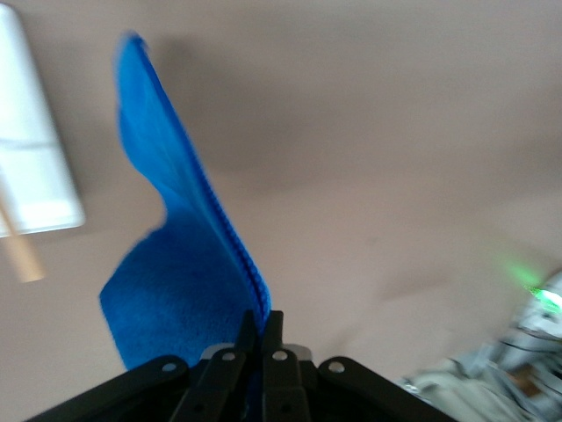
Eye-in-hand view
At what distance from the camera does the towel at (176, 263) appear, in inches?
Looks like 8.2 inches.
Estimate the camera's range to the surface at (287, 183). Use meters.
The surface at (287, 183) sits about 0.511 meters away.
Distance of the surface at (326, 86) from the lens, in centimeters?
It's roughly 45.5 centimeters from the lens.
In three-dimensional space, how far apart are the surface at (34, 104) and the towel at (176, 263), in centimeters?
Around 28.5 centimeters.
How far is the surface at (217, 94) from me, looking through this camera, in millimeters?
The depth is 416 millimeters.
